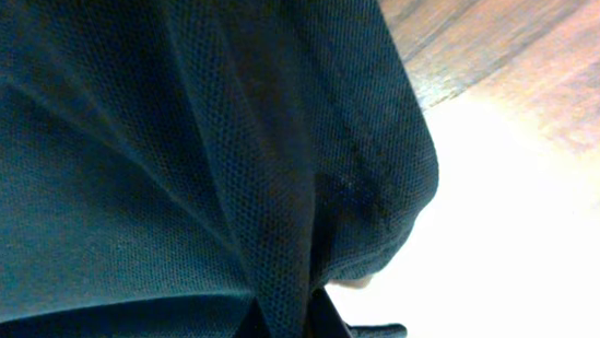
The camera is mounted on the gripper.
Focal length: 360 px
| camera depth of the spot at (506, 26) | 89 mm |
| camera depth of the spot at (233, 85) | 83 mm |
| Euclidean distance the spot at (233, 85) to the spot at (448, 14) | 55 mm |
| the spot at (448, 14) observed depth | 87 mm |
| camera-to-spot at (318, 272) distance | 96 mm |
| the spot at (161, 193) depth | 110 mm |
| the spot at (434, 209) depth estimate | 115 mm |
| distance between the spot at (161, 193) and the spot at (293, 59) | 58 mm |
